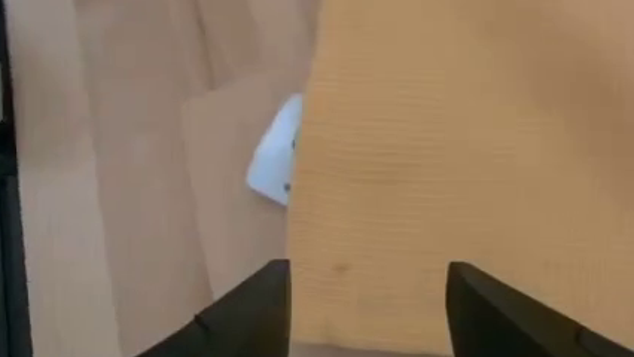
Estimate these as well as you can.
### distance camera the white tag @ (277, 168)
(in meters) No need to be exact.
Approx. 0.20 meters

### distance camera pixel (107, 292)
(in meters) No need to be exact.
Approx. 0.21 meters

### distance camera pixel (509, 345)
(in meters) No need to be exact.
Approx. 0.08 meters

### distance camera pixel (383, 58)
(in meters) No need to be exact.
Approx. 0.20 meters

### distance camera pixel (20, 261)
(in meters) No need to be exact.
Approx. 0.23 meters

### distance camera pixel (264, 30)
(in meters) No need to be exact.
Approx. 0.23 meters

